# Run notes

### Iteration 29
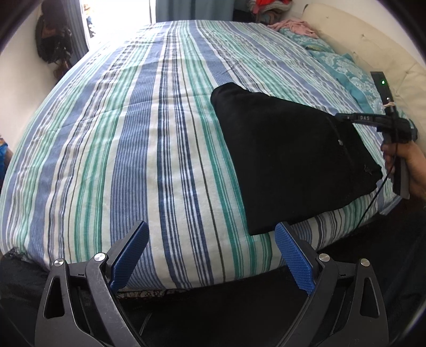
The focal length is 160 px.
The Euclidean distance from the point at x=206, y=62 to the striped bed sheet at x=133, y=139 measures 368 millimetres.

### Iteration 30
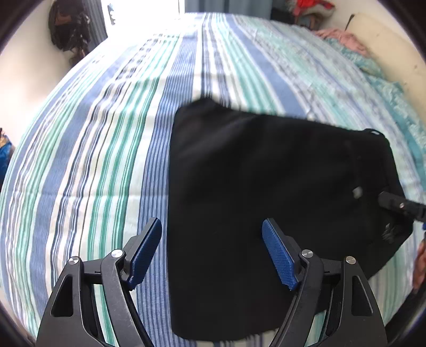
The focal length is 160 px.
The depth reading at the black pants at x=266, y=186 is 168 millimetres.
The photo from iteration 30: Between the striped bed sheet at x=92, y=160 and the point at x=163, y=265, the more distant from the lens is the striped bed sheet at x=92, y=160.
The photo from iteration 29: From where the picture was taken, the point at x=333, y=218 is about 204 millimetres away.
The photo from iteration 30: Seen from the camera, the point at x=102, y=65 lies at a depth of 321 millimetres.
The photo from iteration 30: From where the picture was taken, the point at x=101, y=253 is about 125 millimetres away.
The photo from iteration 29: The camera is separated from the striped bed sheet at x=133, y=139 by 243 millimetres.
